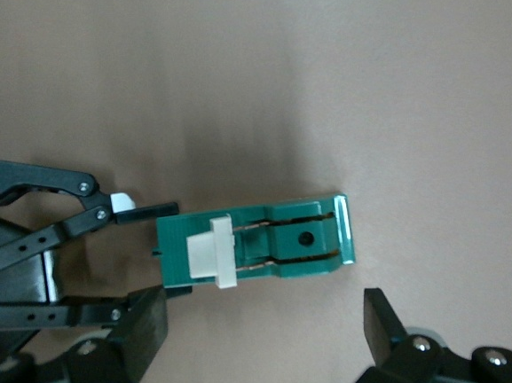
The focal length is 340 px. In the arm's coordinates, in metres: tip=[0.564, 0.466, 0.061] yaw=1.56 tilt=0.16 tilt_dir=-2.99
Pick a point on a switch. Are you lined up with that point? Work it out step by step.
Switch: at (294, 240)
Where the gripper would land: (269, 279)
Error right in the picture ≈ 0.015 m
Error up in the picture ≈ 0.025 m
Picture right, in the arm's axes = (cos(yaw), sin(yaw)) = (cos(1.56), sin(1.56)) = (0.011, 1.000)
Picture up, in the arm's axes = (-sin(yaw), cos(yaw)) = (-1.000, 0.011)
Move = error right · picture right + error up · picture up = 0.015 · (0.011, 1.000) + 0.025 · (-1.000, 0.011) = (-0.025, 0.015) m
New position = tip + move = (0.564, 0.466) + (-0.025, 0.015) = (0.539, 0.481) m
Length of the move = √((-0.025)² + 0.015²) = 0.029 m
Lined up (within 0.02 m)? 0.029 ≥ 0.02, so no
